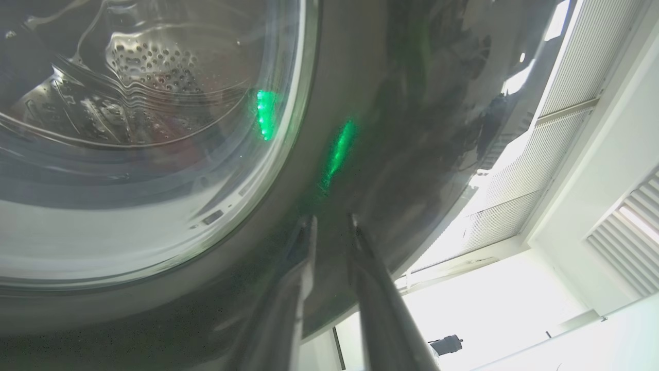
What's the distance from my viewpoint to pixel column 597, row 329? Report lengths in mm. 1098 mm
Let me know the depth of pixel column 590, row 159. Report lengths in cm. 203.6 cm
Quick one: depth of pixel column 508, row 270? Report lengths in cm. 273.8 cm
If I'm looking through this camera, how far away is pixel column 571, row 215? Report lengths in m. 2.348 m
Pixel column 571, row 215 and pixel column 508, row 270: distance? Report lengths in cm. 84.0 cm
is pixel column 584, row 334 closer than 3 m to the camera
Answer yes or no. yes
